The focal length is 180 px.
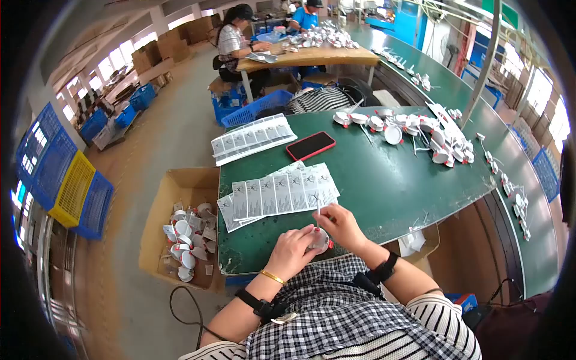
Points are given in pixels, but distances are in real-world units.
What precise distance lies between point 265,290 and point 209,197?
61.3cm

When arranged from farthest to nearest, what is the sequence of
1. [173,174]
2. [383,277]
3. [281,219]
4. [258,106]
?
[258,106] > [173,174] > [281,219] > [383,277]

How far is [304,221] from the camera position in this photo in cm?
48.5

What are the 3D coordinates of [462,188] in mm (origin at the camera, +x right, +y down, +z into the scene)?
(653, 31, 488)

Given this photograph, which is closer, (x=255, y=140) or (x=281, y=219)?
(x=281, y=219)

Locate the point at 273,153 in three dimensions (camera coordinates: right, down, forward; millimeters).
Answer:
(-74, -95, 632)

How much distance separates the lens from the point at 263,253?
1.432 feet

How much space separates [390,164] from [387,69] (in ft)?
4.011

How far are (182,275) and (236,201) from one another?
1.262 ft

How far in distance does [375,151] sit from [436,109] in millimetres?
629

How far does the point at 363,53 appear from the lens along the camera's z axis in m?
1.222

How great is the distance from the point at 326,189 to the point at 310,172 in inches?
2.90

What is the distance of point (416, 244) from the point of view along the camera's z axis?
3.033ft

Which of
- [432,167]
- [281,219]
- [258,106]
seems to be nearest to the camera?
[281,219]

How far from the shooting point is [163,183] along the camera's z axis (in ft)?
2.172

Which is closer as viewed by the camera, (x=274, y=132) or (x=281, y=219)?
(x=281, y=219)

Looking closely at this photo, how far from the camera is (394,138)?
606 millimetres

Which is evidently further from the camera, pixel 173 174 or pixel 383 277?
pixel 173 174

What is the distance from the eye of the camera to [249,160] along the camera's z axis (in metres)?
0.622

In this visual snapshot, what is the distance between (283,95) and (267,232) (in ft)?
5.020

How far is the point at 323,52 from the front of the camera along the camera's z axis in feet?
4.160

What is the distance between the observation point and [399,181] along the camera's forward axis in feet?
1.772

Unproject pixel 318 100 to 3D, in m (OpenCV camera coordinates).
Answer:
(0.130, -0.425, 0.907)
